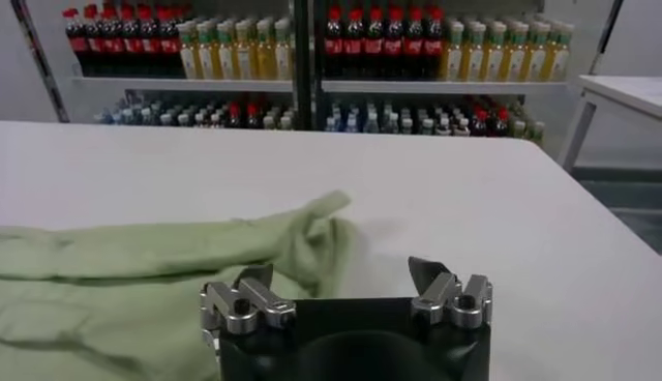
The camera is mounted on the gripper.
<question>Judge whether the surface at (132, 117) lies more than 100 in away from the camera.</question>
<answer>No</answer>
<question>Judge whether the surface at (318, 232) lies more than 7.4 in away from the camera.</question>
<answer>Yes</answer>
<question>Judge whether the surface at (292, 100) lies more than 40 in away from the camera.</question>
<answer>Yes</answer>
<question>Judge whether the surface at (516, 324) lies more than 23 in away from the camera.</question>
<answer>No</answer>
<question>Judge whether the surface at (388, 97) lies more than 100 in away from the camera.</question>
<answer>No</answer>
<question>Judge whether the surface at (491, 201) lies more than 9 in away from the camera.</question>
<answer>Yes</answer>
